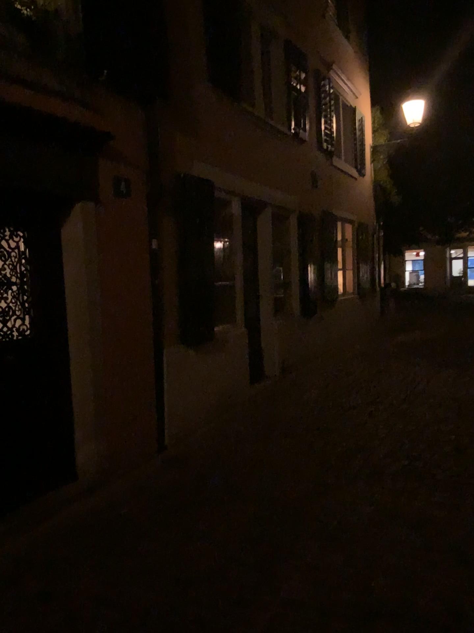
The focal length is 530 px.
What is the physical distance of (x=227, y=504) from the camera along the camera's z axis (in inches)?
135

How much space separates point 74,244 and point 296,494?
2.28 m

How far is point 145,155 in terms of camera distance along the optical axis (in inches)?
169

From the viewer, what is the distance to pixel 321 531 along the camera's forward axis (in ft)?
9.93

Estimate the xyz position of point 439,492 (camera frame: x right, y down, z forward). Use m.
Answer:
(1.31, 1.17, 3.40)

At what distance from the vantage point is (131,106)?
163 inches

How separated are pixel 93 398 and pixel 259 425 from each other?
1.76 meters

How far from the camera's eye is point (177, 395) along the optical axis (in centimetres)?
471

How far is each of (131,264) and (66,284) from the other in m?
0.61

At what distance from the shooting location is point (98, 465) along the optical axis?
150 inches

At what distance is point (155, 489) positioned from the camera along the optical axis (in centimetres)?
368

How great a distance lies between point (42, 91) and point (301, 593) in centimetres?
319

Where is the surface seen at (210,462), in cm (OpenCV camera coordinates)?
(-20, 119, 412)

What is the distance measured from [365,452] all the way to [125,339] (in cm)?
209

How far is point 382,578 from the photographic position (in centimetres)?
255

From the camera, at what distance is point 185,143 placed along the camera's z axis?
483 centimetres

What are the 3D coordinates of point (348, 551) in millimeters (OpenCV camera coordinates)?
(596, 1283, 2801)
